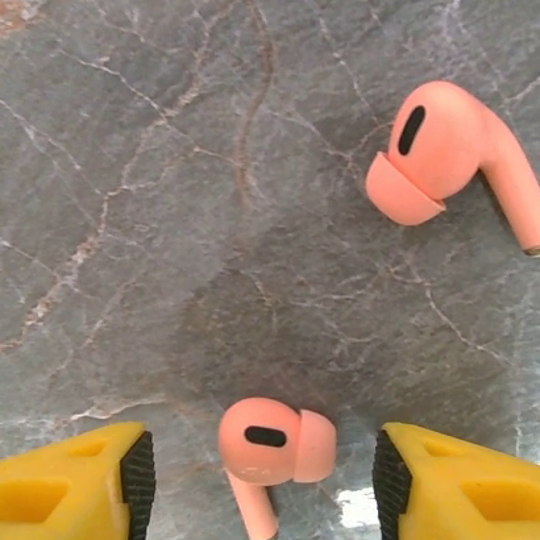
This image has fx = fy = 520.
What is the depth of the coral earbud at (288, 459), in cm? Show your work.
True span ≈ 2.0 cm
Opposite edges: (230, 480), (335, 444)
Span in pixels = √((335 - 230)² + (480 - 444)²) = 111 px
Distance = focal length × true span / span in pixels = 520 × 2.0 / 111 = 9.4 cm
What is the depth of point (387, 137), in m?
0.088
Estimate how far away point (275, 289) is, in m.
0.098
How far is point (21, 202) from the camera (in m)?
0.108
